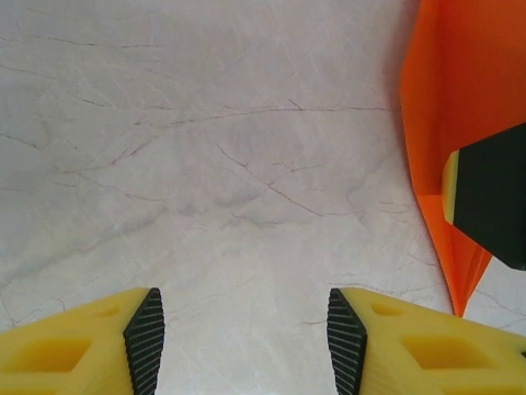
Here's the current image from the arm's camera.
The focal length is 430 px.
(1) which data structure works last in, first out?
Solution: A stack
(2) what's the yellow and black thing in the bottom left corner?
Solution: A gripper finger
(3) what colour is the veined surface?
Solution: Light grey
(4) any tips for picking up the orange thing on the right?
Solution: Grip it gently and check whether the dark piece next to it is attached before lifting.
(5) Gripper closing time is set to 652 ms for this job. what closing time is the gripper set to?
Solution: The gripper closing time is set to 652 ms.
(6) In gripper terms, how much left/right and up/down until the tool tip points at the spot seen at (478, 69) in cm?
Solution: right by 12.2, up by 1.2
(7) camera to the spot seen at (478, 69) distance pls
Give it in cm. Number only.
Solution: 22.1
